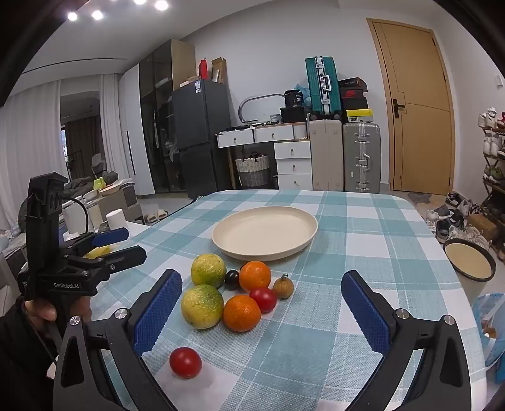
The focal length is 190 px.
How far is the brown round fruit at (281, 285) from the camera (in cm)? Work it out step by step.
Actual span ~ 2.8 cm
Endpoints: (277, 279), (290, 296)
Span in the image = sqrt((290 - 277)**2 + (296 - 279)**2) = 21 px
Depth = focal length * actual span / span in the image = 190 * 2.8 / 21 = 25.3 cm
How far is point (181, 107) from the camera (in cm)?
204.7
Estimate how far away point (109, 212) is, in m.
1.061
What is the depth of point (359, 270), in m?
0.269
